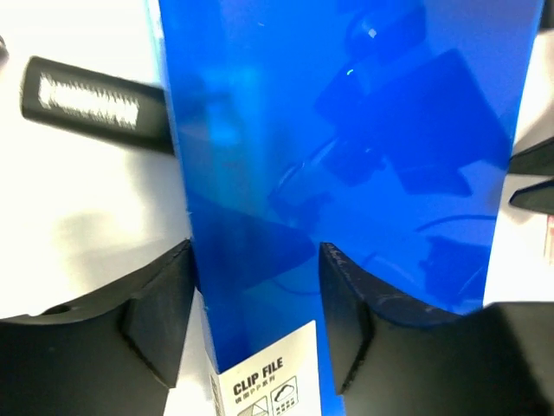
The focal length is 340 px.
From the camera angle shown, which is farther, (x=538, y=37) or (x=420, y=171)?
(x=538, y=37)

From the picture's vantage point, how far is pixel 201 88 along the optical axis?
0.391ft

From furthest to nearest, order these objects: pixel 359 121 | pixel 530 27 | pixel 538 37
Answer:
pixel 538 37 > pixel 530 27 > pixel 359 121

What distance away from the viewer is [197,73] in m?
0.117

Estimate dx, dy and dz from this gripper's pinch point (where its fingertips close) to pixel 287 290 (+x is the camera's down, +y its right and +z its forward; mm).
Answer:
(20, 13, 10)

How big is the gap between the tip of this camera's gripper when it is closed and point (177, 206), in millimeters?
46

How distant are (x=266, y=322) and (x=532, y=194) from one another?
0.192 metres

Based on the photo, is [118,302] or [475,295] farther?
[475,295]

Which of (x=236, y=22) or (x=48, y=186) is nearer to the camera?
(x=236, y=22)

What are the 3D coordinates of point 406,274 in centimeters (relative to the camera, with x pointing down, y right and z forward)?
(3.9, 8.4, 20.9)

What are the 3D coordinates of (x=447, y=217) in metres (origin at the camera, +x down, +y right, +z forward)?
(0.004, 0.115, 0.218)

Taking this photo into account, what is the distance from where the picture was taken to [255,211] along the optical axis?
0.141m

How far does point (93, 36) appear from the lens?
133mm

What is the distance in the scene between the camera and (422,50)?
0.556 feet

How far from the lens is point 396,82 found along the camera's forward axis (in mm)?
166

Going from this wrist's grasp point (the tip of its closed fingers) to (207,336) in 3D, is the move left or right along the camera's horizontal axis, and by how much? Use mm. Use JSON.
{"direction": "left", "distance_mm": 22}

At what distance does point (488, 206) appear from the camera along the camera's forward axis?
243 millimetres

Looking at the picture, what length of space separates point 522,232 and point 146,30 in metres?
0.318

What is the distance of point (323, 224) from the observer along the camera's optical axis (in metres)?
0.163

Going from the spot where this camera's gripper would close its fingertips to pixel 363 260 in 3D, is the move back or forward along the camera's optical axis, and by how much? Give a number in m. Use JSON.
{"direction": "forward", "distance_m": 0.036}

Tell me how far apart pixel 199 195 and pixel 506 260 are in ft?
0.930

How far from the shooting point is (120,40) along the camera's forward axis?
137 mm

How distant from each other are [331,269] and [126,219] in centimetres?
9.9

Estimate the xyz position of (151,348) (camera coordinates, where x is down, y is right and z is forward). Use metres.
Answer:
(0.032, -0.027, 0.078)

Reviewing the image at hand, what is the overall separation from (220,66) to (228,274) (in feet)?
0.264

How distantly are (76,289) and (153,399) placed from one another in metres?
0.097

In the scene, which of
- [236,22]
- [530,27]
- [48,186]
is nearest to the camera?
[236,22]
